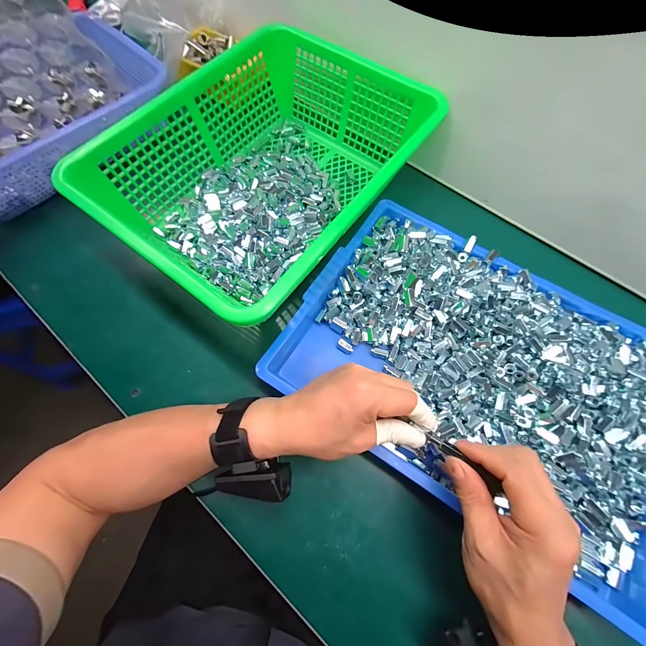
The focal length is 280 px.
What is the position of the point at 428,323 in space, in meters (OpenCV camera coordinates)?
(0.133, 0.001, 0.356)

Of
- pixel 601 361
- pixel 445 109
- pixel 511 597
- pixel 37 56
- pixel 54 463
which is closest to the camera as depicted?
pixel 511 597

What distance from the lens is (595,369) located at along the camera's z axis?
12.20 inches

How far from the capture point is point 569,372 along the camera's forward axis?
0.309 metres

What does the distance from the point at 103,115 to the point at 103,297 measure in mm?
260

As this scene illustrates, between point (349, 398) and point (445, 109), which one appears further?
point (445, 109)

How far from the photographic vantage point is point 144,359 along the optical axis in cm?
35.1

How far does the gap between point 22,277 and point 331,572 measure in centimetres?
55.1

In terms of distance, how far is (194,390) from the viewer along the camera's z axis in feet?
1.123

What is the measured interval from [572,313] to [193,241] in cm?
49.5

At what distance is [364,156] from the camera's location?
47.1 cm

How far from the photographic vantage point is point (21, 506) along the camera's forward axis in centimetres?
22.8

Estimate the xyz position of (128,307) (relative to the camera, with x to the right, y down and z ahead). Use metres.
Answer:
(-0.261, -0.021, 0.379)

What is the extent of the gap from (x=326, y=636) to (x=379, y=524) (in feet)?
0.334

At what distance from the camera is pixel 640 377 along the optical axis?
1.017 feet

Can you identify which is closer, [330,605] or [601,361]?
[330,605]

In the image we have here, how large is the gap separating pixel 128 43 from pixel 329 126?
37.1 cm

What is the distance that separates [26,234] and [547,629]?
28.67 inches

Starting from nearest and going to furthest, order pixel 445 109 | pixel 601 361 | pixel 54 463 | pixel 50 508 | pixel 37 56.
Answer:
pixel 50 508 → pixel 54 463 → pixel 601 361 → pixel 445 109 → pixel 37 56

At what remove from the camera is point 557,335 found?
0.323 m

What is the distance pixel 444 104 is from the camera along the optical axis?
13.92 inches

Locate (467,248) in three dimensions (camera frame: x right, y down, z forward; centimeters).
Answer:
(18.1, -9.4, 35.3)

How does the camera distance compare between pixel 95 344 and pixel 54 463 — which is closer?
pixel 54 463
